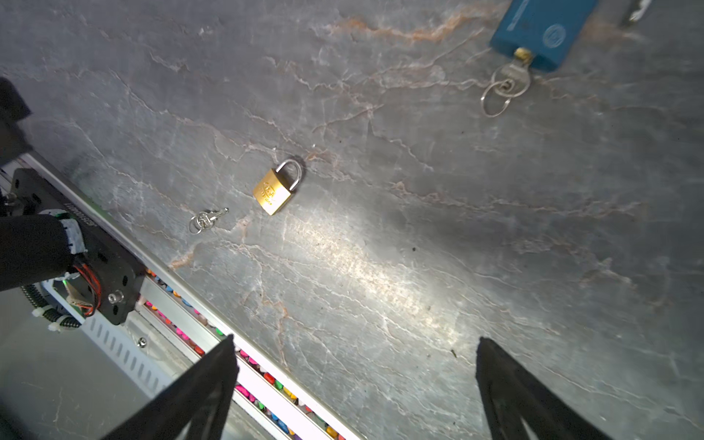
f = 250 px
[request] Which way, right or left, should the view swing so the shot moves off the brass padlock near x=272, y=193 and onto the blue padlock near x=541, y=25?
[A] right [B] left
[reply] [A] right
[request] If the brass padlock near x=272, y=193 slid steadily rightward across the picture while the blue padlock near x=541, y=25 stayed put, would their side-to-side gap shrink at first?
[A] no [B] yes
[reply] [B] yes
